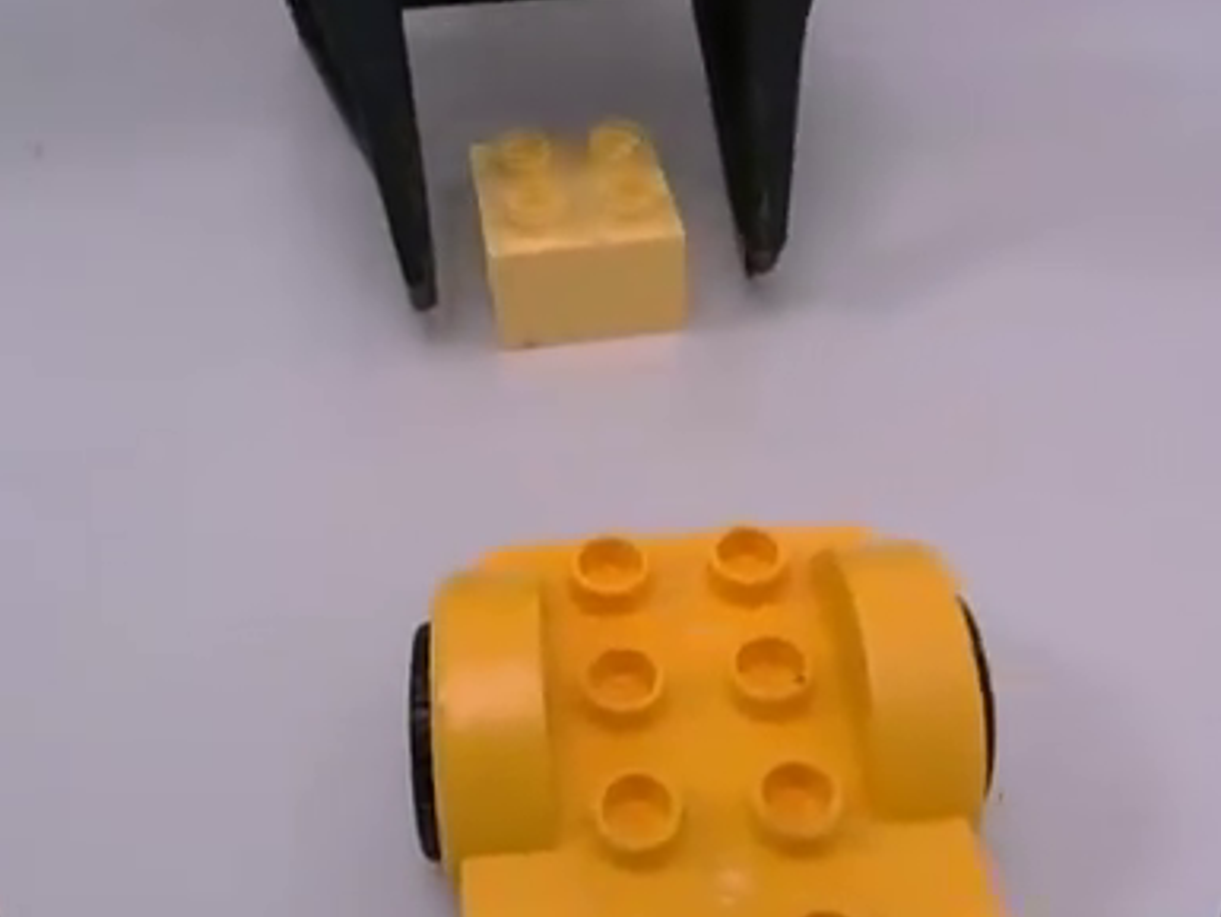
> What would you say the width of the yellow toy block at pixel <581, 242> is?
31 mm
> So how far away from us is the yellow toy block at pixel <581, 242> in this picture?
197 mm
